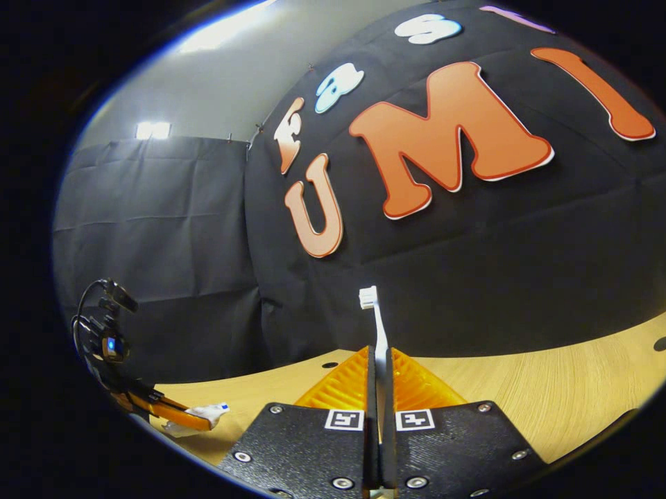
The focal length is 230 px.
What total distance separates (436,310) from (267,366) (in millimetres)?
787

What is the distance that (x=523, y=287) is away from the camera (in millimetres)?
257

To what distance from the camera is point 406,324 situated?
467 mm

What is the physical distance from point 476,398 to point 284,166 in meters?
0.904

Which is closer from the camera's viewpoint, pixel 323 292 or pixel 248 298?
pixel 323 292

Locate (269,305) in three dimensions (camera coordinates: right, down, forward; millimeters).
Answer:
(-261, 249, 842)

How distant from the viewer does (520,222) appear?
0.248 m

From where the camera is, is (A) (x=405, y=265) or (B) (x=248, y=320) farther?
(B) (x=248, y=320)

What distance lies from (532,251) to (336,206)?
0.460 metres

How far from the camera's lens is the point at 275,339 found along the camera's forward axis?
31.96 inches

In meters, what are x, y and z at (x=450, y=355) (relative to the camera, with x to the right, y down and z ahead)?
(0.246, 0.268, 0.385)

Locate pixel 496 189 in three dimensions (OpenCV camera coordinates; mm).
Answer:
(250, -112, 269)

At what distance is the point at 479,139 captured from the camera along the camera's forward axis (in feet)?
0.860

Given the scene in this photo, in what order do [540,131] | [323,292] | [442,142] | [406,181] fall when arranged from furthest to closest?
[323,292] > [406,181] > [442,142] > [540,131]

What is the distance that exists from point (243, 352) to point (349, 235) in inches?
28.28

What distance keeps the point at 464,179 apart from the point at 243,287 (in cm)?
89.1

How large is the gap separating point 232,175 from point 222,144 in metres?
0.247

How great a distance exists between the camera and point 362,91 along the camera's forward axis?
43.1 centimetres

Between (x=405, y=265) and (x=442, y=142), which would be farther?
(x=405, y=265)

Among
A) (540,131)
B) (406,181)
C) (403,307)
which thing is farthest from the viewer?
(403,307)

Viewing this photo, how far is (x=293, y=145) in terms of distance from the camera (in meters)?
0.704

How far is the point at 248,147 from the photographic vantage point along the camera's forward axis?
1.077 metres

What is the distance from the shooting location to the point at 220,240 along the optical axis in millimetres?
893
